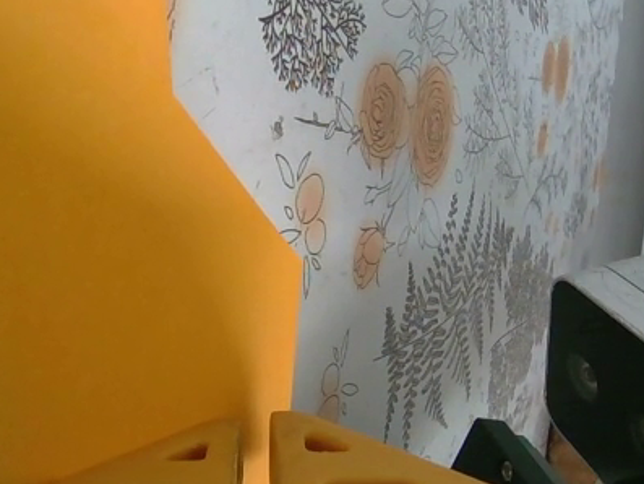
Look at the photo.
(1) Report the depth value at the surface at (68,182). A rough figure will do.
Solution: Roughly 8 centimetres
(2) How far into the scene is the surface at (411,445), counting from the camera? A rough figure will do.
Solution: Roughly 24 centimetres
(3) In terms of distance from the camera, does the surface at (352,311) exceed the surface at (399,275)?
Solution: No
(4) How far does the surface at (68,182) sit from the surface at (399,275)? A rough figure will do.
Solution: Roughly 14 centimetres
